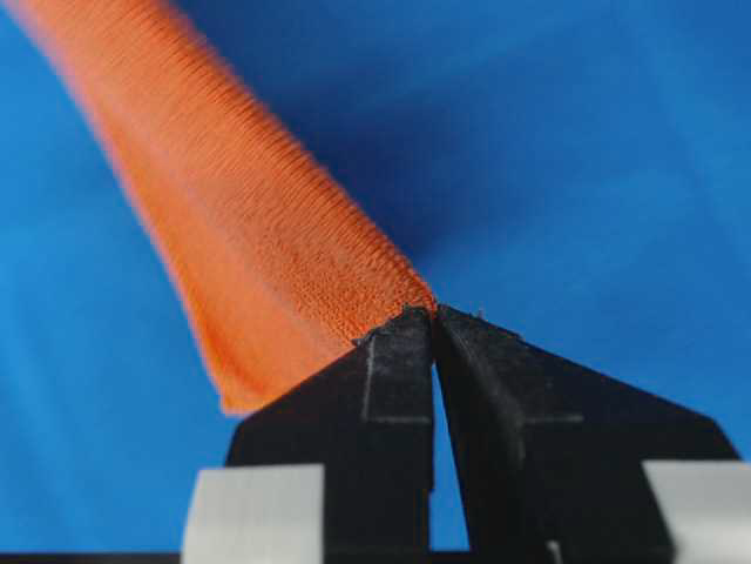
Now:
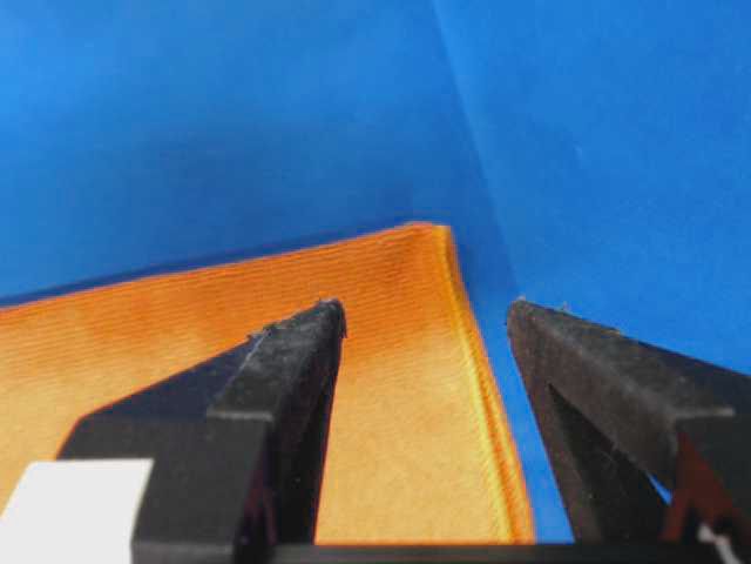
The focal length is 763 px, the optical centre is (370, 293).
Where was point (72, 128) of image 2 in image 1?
out of view
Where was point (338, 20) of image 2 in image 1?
out of view
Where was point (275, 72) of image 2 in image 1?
out of view
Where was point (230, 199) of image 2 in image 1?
out of view
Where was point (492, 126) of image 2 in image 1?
out of view
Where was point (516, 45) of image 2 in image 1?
out of view
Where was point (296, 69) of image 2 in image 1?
out of view
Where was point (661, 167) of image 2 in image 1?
out of view
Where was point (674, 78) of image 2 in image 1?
out of view
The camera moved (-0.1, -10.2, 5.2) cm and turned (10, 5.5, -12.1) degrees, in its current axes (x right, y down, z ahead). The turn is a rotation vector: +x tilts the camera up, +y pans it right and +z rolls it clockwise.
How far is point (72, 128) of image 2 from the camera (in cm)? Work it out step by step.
In image 1: out of view, so can't triangulate
Depth by eye ≈ 28.1 cm
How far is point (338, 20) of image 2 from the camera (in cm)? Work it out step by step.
In image 1: out of view, so can't triangulate
Depth by eye ≈ 30.6 cm
